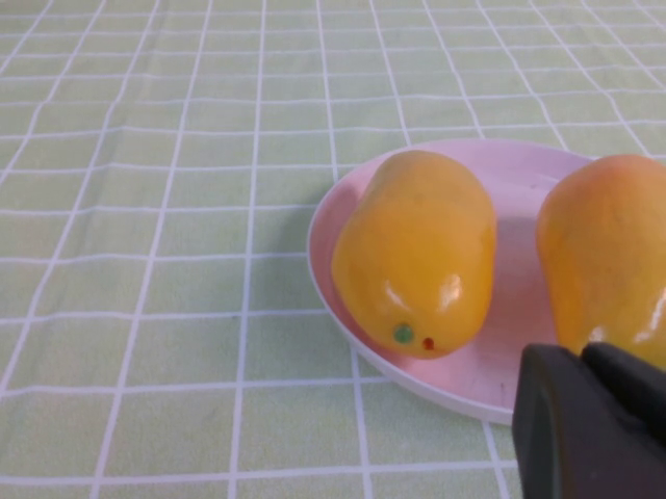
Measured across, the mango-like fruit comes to 6 cm.
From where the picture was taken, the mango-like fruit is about 23 cm away.
